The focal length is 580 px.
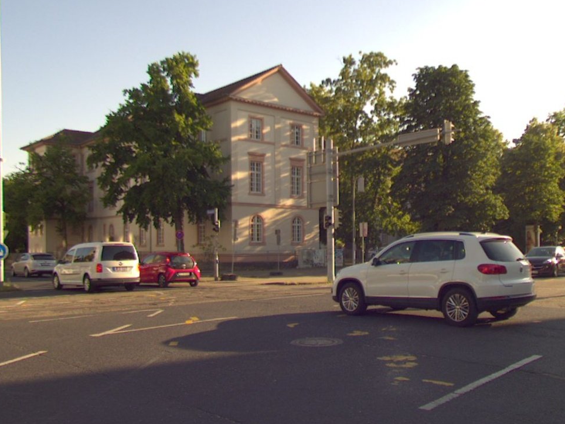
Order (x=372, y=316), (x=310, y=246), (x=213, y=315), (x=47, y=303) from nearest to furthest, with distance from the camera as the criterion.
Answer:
1. (x=372, y=316)
2. (x=213, y=315)
3. (x=47, y=303)
4. (x=310, y=246)

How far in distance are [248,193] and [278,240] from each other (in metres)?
7.92

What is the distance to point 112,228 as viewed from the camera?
61.8m

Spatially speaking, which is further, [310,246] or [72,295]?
[310,246]

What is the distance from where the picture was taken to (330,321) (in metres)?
10.9

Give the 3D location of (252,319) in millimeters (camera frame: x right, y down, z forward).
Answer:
(-562, 2041, 11450)

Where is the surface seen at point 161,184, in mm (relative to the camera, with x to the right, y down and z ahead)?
(-8121, -1802, 41049)

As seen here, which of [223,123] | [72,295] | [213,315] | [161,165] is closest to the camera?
[213,315]

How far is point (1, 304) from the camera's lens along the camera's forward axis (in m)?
17.7

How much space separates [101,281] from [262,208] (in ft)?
85.4

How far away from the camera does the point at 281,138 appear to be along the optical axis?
1892 inches

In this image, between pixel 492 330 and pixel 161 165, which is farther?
pixel 161 165

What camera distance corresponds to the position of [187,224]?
49698 millimetres

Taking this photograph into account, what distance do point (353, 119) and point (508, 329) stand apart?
44.3 metres

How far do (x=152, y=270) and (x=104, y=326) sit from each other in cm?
1382

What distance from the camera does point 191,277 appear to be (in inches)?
949

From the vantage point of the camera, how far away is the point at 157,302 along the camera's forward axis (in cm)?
1654

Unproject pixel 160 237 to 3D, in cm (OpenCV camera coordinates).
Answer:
(-1069, 226, 5362)

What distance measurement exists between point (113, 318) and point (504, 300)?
7905mm

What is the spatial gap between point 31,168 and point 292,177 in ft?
115

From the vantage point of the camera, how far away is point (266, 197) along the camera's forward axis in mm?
46796

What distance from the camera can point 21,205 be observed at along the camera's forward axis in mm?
62896

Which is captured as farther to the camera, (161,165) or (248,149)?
(248,149)
